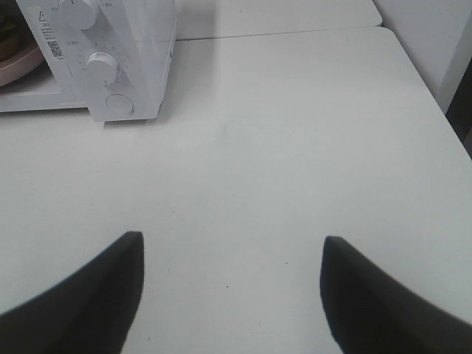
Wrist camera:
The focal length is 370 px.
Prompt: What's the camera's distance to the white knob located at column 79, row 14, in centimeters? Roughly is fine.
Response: 40

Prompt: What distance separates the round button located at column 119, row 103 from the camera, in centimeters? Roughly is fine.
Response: 51

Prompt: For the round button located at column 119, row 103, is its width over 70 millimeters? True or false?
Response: False

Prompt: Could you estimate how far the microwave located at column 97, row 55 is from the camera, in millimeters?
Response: 448

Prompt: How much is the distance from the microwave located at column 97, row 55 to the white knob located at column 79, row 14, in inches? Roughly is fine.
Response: 2

